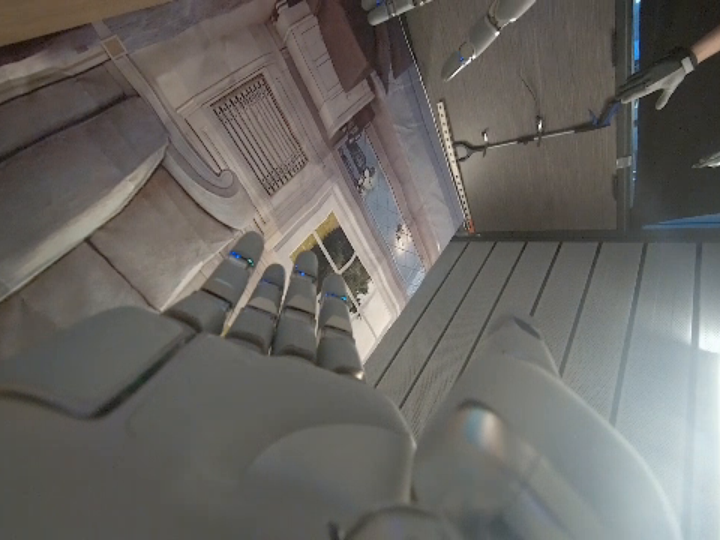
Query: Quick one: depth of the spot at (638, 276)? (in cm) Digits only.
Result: 123.7
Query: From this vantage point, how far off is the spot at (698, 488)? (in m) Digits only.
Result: 0.801
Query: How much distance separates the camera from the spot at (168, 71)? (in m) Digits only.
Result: 0.562
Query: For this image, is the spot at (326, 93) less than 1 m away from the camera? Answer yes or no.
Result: yes
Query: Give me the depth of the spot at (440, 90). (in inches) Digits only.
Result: 53.9
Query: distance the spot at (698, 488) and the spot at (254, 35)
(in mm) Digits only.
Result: 1370
